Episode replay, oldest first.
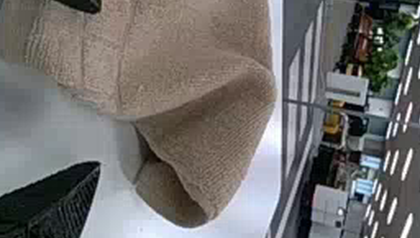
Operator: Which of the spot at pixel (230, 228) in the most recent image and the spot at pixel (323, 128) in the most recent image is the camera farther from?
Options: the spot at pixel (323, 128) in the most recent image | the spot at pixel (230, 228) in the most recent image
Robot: the spot at pixel (323, 128) in the most recent image
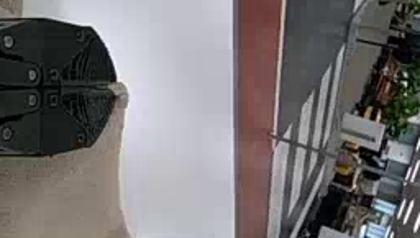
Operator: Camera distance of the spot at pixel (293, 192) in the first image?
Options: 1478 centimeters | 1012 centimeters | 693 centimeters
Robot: 693 centimeters
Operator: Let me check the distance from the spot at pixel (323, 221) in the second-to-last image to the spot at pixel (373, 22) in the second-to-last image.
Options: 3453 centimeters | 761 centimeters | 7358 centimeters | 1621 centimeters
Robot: 761 centimeters
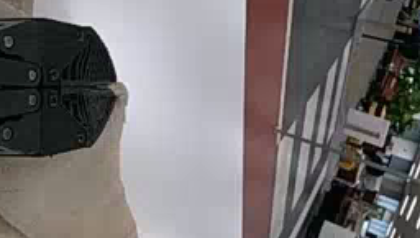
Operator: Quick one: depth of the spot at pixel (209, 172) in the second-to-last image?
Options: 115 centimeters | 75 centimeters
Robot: 75 centimeters
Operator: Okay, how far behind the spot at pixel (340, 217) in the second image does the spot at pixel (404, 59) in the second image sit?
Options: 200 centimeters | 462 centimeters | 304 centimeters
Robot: 304 centimeters
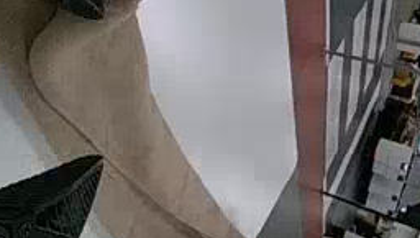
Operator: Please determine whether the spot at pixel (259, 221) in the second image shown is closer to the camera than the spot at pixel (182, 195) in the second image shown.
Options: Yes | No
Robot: No
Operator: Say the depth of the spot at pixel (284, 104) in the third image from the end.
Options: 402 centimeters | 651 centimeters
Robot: 402 centimeters
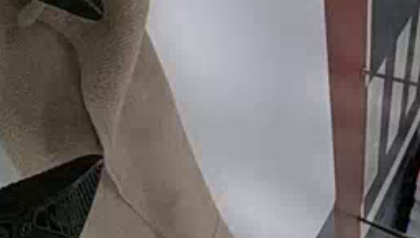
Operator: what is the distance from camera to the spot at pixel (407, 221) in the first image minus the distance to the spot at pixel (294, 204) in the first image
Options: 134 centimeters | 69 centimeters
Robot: 134 centimeters
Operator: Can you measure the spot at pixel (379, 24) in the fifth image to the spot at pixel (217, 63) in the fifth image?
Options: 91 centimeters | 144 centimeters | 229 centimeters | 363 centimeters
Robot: 363 centimeters
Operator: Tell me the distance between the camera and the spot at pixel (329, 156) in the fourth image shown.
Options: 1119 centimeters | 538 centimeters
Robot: 538 centimeters
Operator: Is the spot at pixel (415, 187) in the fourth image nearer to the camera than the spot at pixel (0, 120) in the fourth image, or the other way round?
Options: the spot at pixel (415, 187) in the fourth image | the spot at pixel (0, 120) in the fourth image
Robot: the spot at pixel (0, 120) in the fourth image
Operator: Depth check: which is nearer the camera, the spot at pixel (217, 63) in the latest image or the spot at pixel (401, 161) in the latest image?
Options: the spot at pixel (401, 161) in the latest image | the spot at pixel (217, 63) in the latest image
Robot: the spot at pixel (217, 63) in the latest image
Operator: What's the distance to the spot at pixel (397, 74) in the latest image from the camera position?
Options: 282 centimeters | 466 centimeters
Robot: 466 centimeters
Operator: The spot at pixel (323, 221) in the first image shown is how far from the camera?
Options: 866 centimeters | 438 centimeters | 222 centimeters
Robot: 866 centimeters
